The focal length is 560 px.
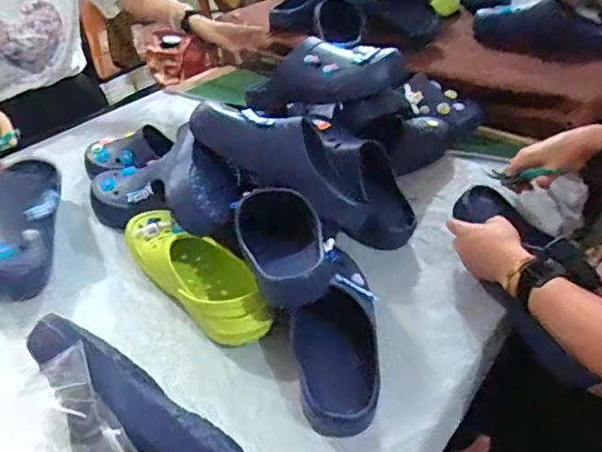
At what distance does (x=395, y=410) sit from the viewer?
0.624 m

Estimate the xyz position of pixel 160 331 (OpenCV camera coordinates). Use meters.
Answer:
(-0.182, 0.137, 0.711)

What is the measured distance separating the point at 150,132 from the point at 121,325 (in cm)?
39.6

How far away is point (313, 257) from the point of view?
67.5cm

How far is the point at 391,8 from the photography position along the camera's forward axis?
3.891ft

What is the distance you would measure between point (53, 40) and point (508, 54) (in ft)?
3.270

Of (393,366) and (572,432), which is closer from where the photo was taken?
(393,366)

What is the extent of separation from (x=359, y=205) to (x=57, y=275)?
0.454 m

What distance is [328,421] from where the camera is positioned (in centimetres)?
60.8

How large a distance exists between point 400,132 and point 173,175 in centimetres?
44.0

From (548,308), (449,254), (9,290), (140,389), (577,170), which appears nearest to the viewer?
(140,389)

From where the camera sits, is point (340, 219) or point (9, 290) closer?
point (9, 290)

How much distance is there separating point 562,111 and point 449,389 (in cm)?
56.8

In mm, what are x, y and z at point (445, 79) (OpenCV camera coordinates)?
(289, -294, 1131)

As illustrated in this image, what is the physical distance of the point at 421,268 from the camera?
0.805 metres

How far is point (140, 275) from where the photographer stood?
2.626 ft

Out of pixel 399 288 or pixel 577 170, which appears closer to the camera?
pixel 399 288

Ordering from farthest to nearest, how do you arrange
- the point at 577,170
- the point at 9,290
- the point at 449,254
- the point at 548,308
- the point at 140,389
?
1. the point at 577,170
2. the point at 449,254
3. the point at 9,290
4. the point at 548,308
5. the point at 140,389

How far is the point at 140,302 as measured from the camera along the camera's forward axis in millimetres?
757

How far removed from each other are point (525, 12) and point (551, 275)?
702 mm

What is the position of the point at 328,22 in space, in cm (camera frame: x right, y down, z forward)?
(6.4, -47.3, 129.7)

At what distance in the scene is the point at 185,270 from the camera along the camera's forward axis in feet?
2.607

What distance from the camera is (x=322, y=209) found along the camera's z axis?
2.658 ft
